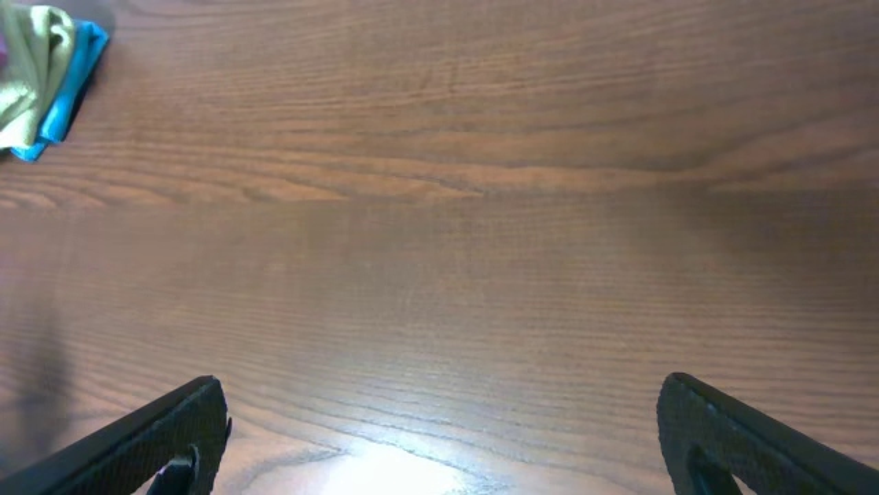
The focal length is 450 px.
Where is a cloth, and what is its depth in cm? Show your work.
Position in the image: (92, 39)
Opposite edges: (30, 160), (96, 26)
Size in pixels = √((96 − 30)² + (160 − 26)²) = 149 px
True size ≈ 16.2 cm
Distance from the camera = focal length × true size ÷ size in pixels = 450 × 16.2 ÷ 149 = 48.9 cm
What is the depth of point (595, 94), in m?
0.304
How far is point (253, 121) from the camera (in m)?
0.397
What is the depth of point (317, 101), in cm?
37.9
